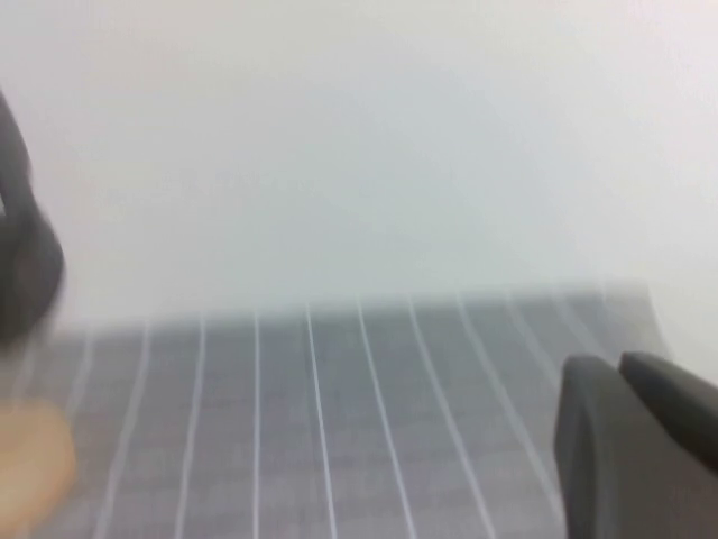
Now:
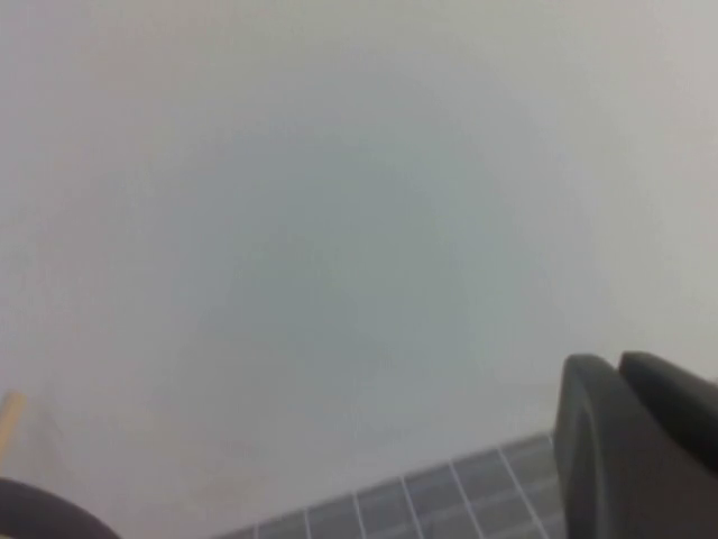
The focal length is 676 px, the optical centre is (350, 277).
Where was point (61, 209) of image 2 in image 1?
out of view
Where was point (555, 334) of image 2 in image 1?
[489, 242]
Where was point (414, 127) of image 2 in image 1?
out of view
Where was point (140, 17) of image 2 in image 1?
out of view
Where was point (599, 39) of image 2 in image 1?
out of view
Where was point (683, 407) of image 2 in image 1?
on the gripper
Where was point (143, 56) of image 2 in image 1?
out of view
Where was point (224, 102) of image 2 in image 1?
out of view
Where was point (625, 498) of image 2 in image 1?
on the gripper
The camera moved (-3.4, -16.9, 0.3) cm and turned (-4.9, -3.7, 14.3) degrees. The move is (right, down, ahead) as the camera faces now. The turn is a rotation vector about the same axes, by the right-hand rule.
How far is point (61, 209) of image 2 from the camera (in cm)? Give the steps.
In image 1: out of view, so can't triangulate
Estimated depth ~ 49.1 cm
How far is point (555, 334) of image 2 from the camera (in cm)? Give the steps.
In image 1: (489, 242)
Lens distortion: small
Corrected for the turn = (489, 242) rotated by (4.9, 3.7, -14.3) degrees = (516, 143)
Disparity in y = 143 - 334 = -191 px
Pixels from centre = 143 - 277 = -134 px
Depth = (focal length * move down - pixels from centre * move ahead) / disparity = (676 * (-16.9) - (-134) * 0.3) / (-191) = (-11424.4 - (-40.2)) / (-191) = -11384.2 / (-191) = 59.6 cm
